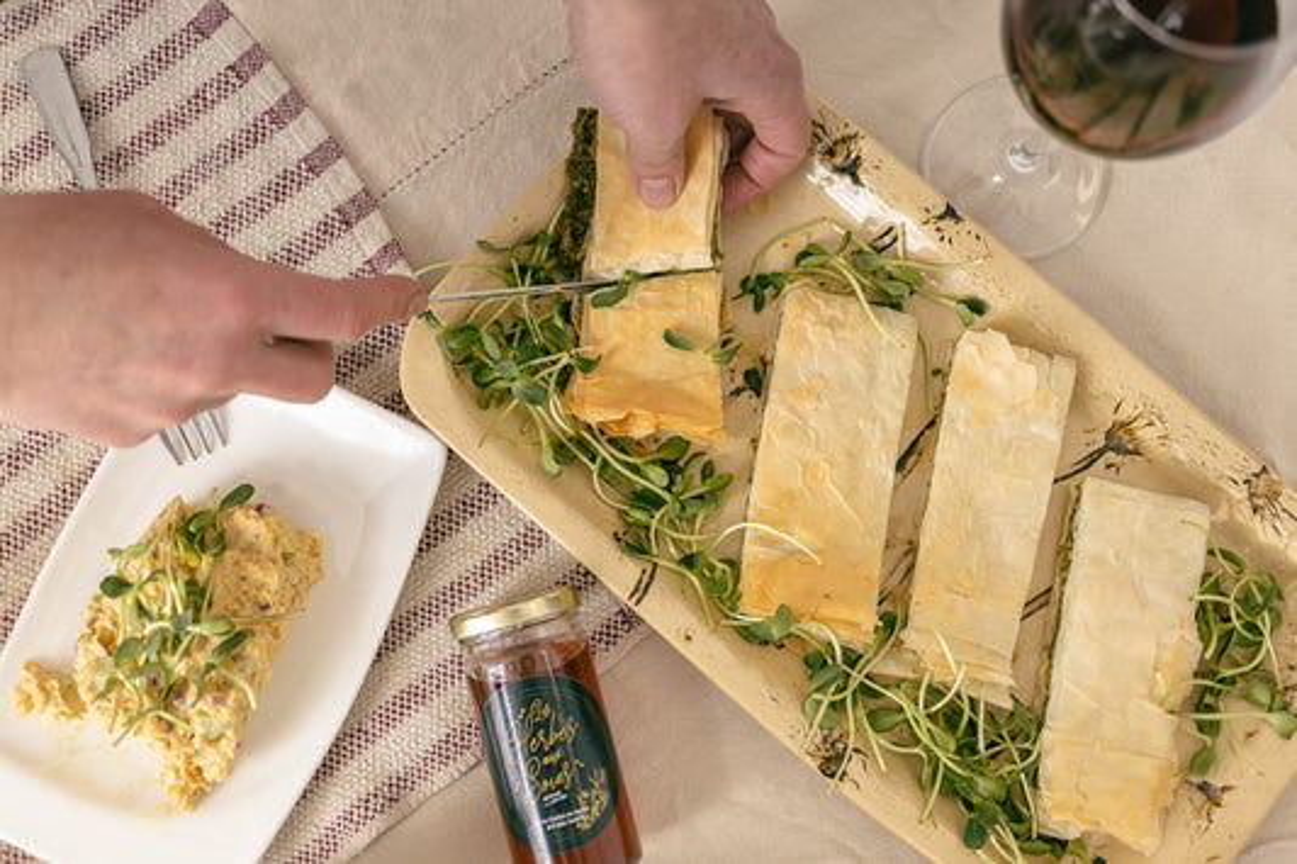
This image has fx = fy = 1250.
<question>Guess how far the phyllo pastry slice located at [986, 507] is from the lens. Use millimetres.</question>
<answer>523 millimetres</answer>
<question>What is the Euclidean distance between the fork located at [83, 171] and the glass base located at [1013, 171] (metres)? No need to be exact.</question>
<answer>0.40 metres</answer>
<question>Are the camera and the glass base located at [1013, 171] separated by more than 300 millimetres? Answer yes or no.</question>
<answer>yes</answer>
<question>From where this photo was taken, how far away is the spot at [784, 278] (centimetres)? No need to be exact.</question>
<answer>53 centimetres</answer>
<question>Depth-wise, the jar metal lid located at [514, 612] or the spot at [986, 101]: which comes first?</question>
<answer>the jar metal lid located at [514, 612]</answer>
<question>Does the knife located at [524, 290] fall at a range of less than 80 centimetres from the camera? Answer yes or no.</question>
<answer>yes</answer>
